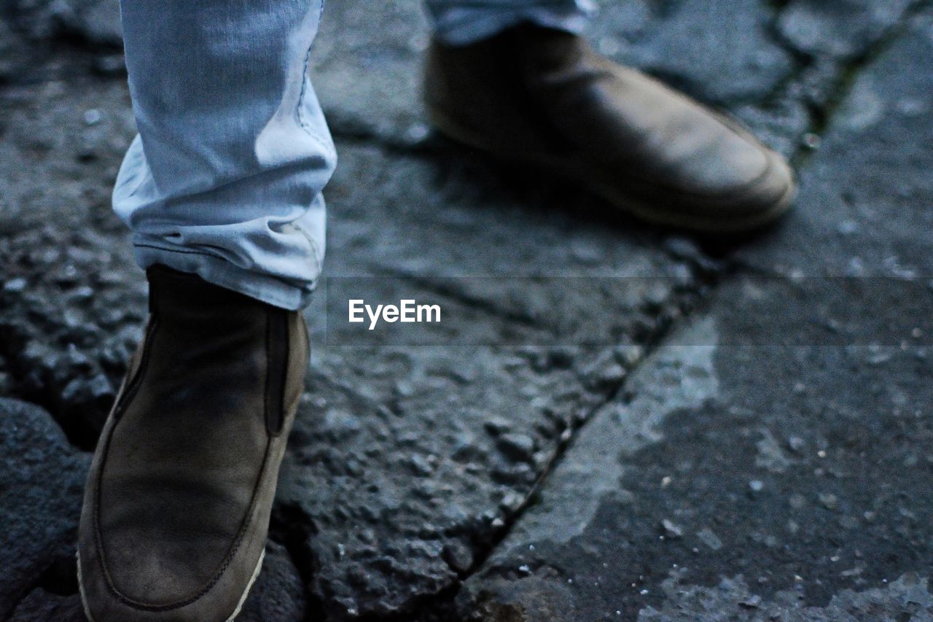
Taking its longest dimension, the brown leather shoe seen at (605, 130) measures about 27.8 cm.
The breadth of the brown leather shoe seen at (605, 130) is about 8.8 cm.
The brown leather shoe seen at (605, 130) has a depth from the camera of 93.0 cm.
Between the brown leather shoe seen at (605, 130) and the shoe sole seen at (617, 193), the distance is 4.9 cm.
